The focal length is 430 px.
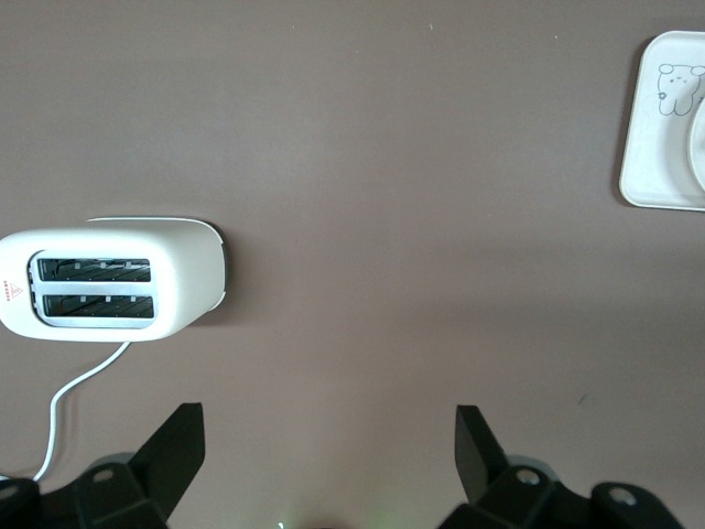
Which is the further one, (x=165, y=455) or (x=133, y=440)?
(x=133, y=440)

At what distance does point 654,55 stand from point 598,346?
39.9 centimetres

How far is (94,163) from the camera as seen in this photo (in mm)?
600

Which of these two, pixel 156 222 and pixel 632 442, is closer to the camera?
pixel 156 222

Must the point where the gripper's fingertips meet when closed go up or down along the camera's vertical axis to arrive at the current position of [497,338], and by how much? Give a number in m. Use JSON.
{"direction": "down", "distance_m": 0.040}

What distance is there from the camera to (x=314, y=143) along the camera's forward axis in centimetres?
58.5

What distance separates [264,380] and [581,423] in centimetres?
48.7

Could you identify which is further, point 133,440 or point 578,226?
point 133,440

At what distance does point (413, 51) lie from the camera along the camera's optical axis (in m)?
0.56

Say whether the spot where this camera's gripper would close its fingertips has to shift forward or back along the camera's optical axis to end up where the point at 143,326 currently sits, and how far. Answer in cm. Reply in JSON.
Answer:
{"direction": "forward", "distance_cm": 31.5}

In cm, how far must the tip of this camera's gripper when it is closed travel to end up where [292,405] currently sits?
52.2

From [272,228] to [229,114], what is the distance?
166 mm

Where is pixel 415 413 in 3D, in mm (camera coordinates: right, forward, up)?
(92, 653, -221)

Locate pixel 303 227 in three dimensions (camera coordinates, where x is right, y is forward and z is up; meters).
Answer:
(-0.074, 0.607, 0.059)

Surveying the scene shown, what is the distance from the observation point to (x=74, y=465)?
689 millimetres

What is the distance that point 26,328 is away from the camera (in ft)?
1.57

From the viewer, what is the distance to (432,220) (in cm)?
60.0

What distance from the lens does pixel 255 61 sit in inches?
22.38

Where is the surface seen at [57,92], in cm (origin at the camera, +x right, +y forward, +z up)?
(-41.1, 58.4, 24.4)

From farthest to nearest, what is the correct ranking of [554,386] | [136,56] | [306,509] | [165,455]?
1. [306,509]
2. [554,386]
3. [136,56]
4. [165,455]

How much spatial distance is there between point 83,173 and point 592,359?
2.582ft

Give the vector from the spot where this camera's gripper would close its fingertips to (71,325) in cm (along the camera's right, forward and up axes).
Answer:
(-31.4, 31.8, -0.2)

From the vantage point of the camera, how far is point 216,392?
658 mm

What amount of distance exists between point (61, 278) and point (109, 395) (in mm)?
263

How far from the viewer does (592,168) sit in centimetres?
58.0

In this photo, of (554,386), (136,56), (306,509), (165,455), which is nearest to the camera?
(165,455)

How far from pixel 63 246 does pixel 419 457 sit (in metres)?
0.56
